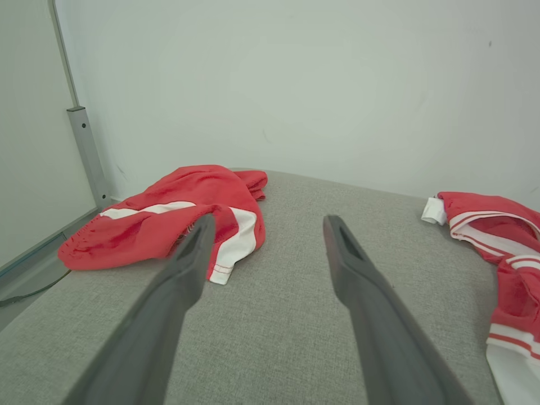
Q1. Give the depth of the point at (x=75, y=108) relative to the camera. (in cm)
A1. roughly 66.0 cm

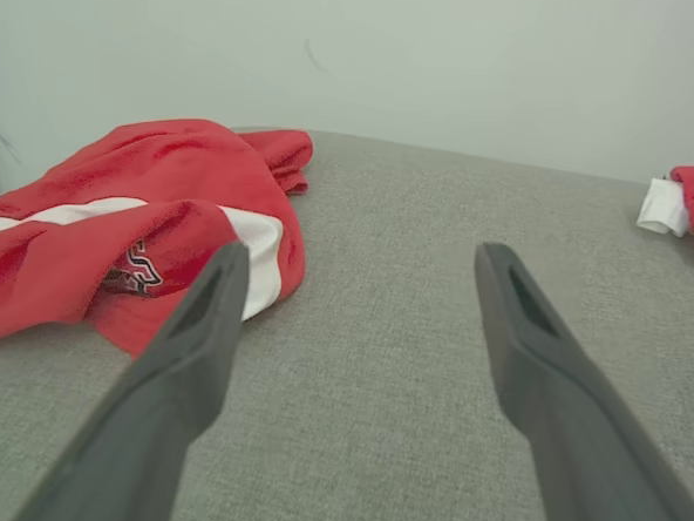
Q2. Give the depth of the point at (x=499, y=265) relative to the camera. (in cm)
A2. roughly 9.5 cm

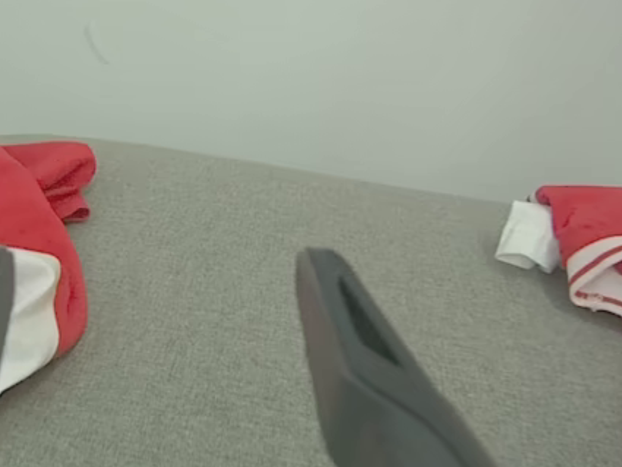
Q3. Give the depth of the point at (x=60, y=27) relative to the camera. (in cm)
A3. roughly 57.6 cm

